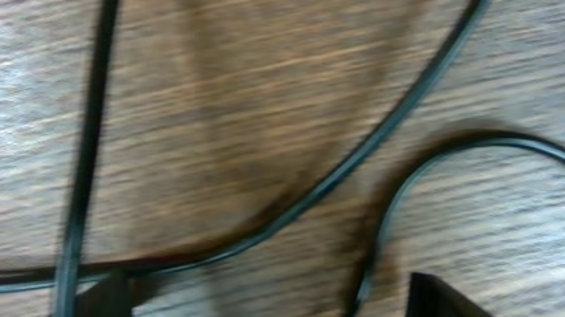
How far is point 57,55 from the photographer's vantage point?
85 millimetres

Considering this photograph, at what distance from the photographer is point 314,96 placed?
3.57 inches

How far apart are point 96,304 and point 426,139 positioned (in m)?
0.07

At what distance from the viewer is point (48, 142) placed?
3.54 inches

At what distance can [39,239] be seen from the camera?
9.6 centimetres

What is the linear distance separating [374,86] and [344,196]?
0.03 metres

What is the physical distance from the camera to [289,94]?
0.09m

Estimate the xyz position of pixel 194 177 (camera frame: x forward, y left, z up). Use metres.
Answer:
(0.094, 0.019, -0.004)

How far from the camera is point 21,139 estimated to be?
0.293 feet

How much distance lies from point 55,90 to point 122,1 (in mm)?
23

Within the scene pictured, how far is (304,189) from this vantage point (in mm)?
96

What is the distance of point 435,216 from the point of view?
100 mm

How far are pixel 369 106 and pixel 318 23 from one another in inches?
0.81

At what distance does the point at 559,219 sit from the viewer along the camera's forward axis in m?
0.10

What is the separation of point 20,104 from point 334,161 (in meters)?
0.07

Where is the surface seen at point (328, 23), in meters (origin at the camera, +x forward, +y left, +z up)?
(0.087, -0.009, 0.028)

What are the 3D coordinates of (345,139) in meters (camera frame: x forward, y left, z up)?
(0.094, -0.014, 0.004)

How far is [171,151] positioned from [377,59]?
48mm
